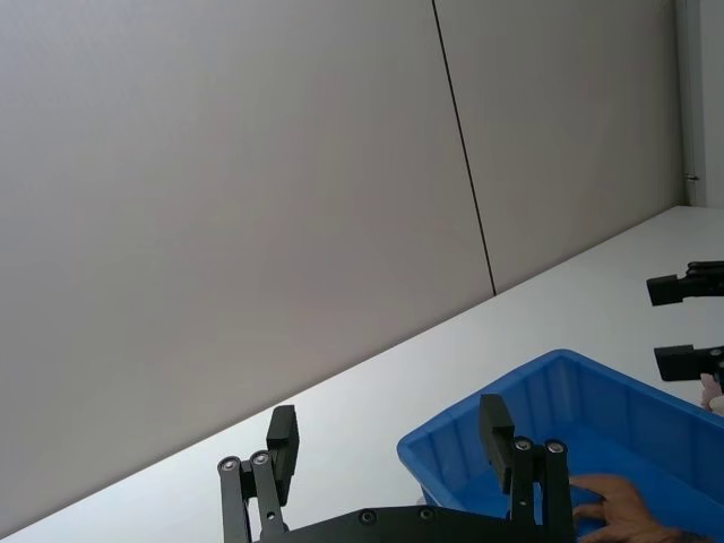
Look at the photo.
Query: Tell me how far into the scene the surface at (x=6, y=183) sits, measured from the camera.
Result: Somewhere near 42.1 cm.
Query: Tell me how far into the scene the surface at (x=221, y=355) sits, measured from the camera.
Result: Somewhere near 53.2 cm.
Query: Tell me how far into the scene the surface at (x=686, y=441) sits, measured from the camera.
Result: Somewhere near 29.9 cm.
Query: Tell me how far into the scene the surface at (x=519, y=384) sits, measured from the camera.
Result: Somewhere near 37.2 cm.
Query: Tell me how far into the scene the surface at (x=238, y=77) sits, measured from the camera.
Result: Somewhere near 48.7 cm.
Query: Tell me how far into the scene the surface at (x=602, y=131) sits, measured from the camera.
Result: Somewhere near 70.6 cm.
